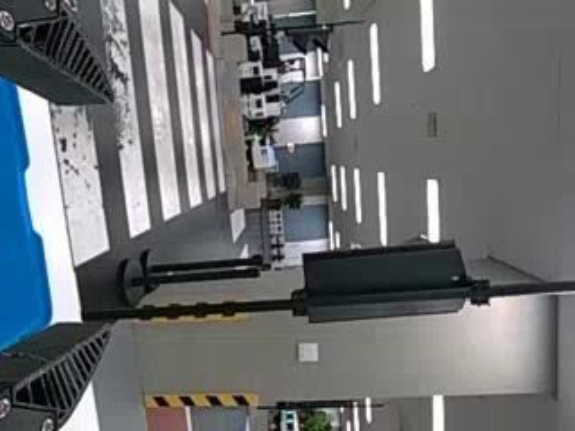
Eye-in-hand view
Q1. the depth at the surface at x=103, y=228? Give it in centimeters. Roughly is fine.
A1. 225cm.

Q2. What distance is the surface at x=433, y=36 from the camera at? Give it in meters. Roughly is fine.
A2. 4.13m.

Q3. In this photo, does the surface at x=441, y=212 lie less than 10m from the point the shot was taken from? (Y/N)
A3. Y.

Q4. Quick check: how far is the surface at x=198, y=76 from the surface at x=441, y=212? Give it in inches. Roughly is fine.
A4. 136in.

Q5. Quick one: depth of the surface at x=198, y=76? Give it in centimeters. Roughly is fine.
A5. 509cm.

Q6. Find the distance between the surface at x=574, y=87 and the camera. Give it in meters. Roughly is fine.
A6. 2.25m.

